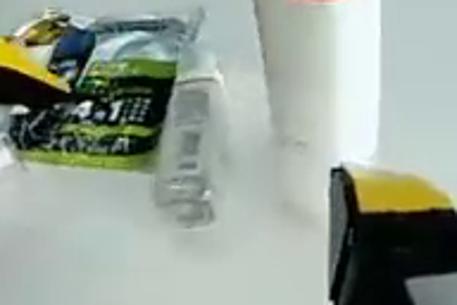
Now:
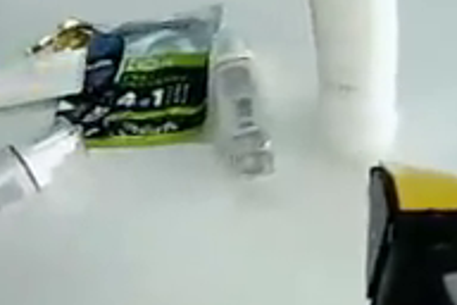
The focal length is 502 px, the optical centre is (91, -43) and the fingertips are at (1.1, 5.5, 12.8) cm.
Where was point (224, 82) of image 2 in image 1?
[180, 106]
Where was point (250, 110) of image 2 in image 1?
[197, 147]
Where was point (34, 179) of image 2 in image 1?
out of view
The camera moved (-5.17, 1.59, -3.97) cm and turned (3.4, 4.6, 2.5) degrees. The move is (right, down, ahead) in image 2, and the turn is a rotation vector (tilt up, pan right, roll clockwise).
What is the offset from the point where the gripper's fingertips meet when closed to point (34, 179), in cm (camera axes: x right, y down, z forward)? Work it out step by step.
In image 1: out of view, so can't triangulate
Estimated depth ≈ 28.3 cm
Right of the camera ≈ -3.5 cm
Down from the camera ≈ 13.6 cm
From the fingertips = (right, down, depth) - fingertips = (-3.5, 13.6, 28.3) - (1.1, 5.5, 12.8) = (-4.6, 8.1, 15.5) cm
Between the fingers? no
